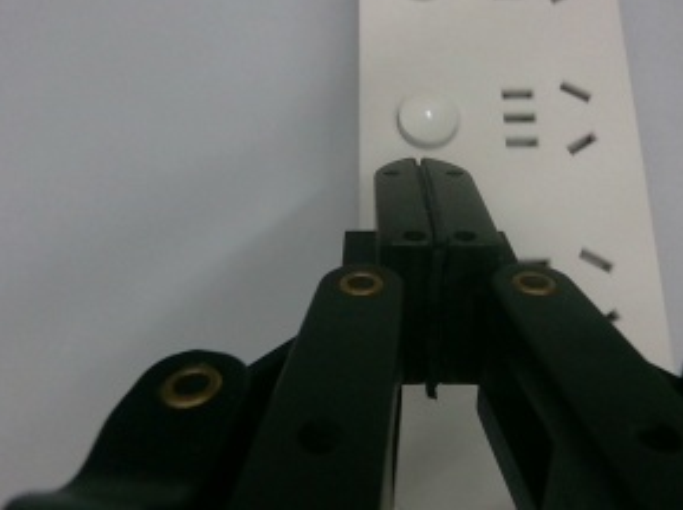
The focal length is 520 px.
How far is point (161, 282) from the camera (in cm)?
14.6
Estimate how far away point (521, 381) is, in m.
0.068
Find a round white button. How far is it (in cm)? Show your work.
Position in the image: (426, 114)
Endpoints: (398, 121), (457, 121)
Span in the image = 457 − 398 = 59 px
Physical span ≈ 1.4 cm
Depth = focal length × physical span ÷ span in the image = 520 × 1.4 ÷ 59 = 12.3 cm
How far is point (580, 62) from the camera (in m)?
0.129
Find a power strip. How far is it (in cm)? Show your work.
Position in the image: (495, 93)
Endpoints: (360, 155), (639, 155)
Span in the image = 639 − 360 = 279 px
Physical span ≈ 6.7 cm
Depth = focal length × physical span ÷ span in the image = 520 × 6.7 ÷ 279 = 12.5 cm
